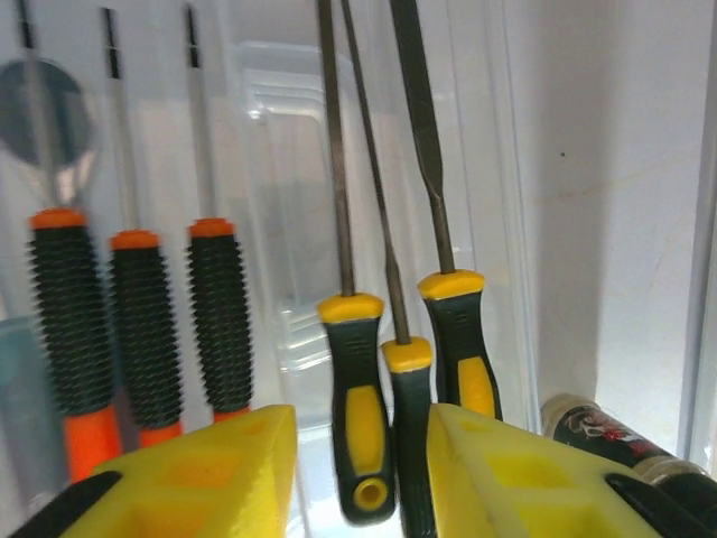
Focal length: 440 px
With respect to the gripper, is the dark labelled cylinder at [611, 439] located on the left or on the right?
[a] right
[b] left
a
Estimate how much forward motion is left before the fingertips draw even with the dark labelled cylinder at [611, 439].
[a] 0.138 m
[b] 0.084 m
b
